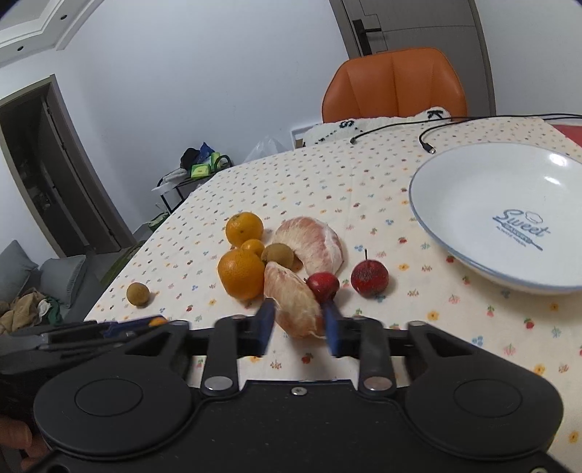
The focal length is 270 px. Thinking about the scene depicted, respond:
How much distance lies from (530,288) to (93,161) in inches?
115.85

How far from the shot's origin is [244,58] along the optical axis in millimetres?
1440

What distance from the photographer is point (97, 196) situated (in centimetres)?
212.0

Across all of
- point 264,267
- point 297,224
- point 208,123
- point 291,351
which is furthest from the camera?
point 208,123

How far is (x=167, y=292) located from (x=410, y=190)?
0.256m

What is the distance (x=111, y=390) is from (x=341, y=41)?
1755 millimetres

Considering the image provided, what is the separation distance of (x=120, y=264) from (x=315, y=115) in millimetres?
2198

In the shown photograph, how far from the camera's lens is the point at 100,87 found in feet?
5.394

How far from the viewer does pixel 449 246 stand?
139 mm

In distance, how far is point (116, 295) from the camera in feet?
0.970

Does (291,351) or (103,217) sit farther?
(103,217)

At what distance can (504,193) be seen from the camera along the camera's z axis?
20.4 cm

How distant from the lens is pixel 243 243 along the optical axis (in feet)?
0.832

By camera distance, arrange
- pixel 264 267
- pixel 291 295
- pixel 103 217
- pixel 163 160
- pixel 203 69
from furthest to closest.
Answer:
pixel 103 217, pixel 163 160, pixel 203 69, pixel 264 267, pixel 291 295

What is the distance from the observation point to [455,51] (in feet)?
3.670

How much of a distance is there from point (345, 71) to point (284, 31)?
35.31 inches

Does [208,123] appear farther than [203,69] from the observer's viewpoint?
Yes

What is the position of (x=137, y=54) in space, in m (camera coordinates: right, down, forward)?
(-1.254, -1.441, 1.452)

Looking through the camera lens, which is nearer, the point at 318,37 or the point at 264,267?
the point at 264,267

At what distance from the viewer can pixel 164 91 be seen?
1.647 metres

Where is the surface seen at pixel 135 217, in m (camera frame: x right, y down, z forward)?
(-1.710, -0.244, 2.470)

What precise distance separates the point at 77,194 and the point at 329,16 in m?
2.804

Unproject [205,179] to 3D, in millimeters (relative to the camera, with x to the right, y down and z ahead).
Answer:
(-657, -425, 1803)
